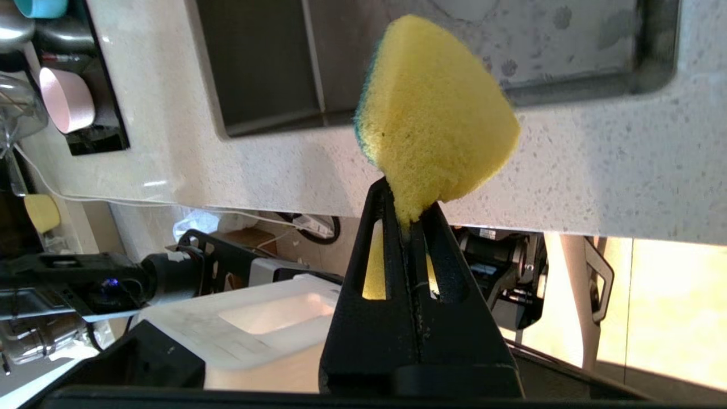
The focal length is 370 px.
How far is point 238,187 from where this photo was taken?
52.6cm

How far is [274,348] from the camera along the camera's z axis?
295 mm

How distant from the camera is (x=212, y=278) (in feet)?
2.085

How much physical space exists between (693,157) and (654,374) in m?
1.209

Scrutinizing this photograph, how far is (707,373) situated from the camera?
3.345ft

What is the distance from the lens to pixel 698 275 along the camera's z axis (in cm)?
101.0

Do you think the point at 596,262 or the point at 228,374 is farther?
the point at 596,262

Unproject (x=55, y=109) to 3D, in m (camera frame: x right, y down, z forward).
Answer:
(-0.612, -0.194, 0.717)

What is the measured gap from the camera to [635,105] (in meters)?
0.245

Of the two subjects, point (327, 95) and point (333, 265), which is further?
point (333, 265)

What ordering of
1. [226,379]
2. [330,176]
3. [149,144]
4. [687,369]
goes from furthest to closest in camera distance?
1. [687,369]
2. [149,144]
3. [330,176]
4. [226,379]

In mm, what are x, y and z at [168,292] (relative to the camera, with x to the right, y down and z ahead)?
(-318, 139, 592)

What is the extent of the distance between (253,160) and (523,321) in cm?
93.8

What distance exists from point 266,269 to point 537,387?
1.254ft

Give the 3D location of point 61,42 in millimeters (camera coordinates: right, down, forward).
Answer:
(-602, -327, 719)

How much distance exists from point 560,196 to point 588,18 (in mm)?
264

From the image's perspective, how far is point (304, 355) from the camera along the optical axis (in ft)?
1.000

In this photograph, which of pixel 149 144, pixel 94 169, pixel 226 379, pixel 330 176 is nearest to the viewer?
pixel 226 379

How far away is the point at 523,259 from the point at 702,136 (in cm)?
91.4

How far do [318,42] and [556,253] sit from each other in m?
0.789

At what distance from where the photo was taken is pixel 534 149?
287mm

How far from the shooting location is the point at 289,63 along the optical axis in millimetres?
620
